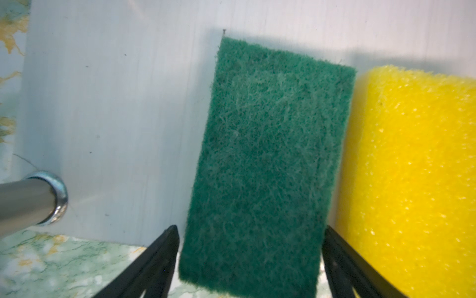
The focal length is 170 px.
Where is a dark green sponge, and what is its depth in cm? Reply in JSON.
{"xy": [270, 154], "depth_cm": 8.2}
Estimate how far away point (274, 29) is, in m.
0.10
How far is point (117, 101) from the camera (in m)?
0.10
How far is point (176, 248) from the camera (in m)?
0.09
